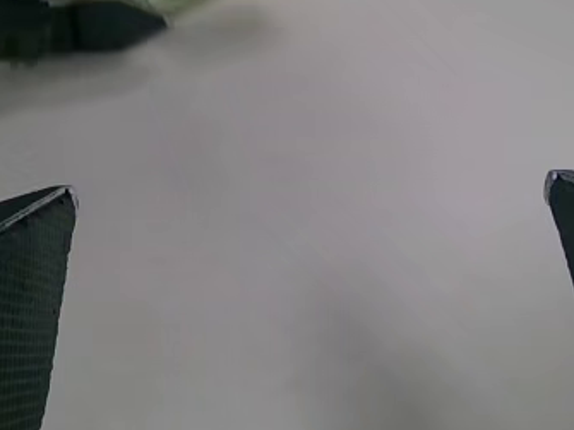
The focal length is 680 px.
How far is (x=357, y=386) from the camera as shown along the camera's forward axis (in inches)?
8.50

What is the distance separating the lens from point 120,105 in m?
0.31

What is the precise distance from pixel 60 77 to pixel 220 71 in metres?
0.08

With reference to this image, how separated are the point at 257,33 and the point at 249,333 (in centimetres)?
18.6

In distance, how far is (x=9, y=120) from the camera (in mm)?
307

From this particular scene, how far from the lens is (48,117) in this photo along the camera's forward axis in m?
0.31

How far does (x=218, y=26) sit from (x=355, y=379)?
0.22m

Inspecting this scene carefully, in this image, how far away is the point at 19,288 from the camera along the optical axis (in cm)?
7.7

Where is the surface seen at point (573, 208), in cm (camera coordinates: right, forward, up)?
(4.1, 9.8, 0.1)

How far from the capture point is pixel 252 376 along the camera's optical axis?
22.0 centimetres

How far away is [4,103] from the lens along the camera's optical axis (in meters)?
0.32

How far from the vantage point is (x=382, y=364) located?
220mm

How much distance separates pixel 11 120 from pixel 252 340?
0.542ft

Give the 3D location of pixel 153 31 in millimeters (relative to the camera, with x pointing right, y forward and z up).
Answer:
(-72, 357, 99)

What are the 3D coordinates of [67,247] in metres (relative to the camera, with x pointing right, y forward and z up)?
(-0.033, 0.100, -0.005)

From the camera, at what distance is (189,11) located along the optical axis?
0.37 metres
